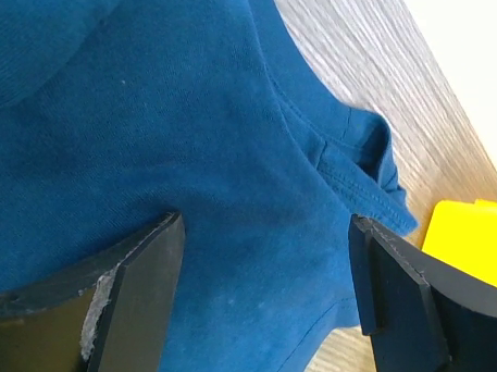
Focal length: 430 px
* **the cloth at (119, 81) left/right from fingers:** Left: 4.1 cm.
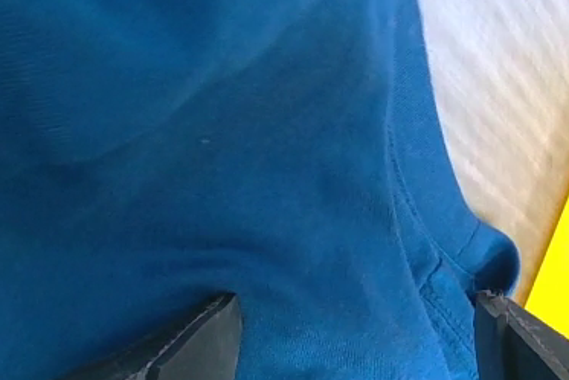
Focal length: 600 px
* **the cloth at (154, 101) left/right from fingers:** Left: 3.8 cm.
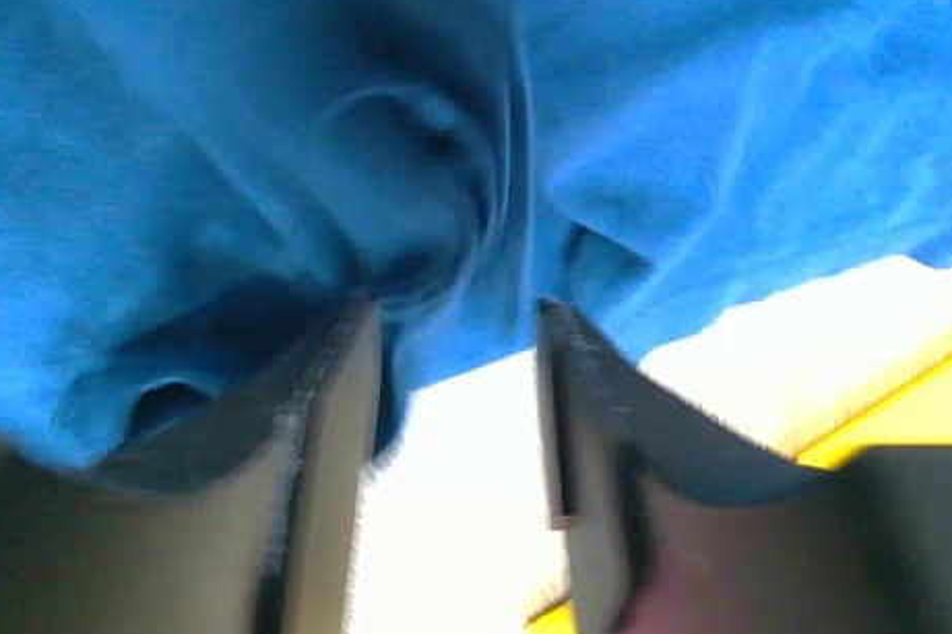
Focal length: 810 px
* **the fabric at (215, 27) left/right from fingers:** Left: 3.9 cm.
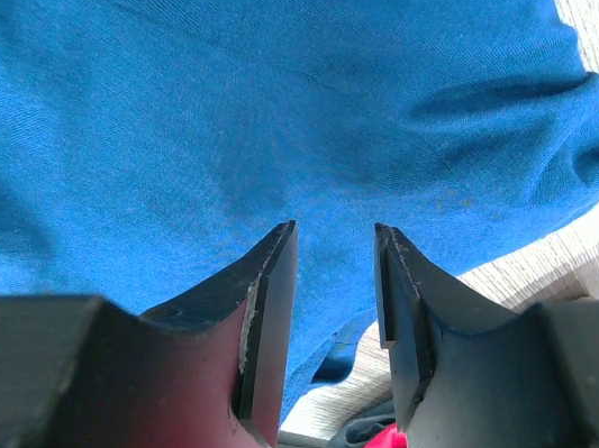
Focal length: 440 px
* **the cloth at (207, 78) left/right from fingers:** Left: 3.5 cm.
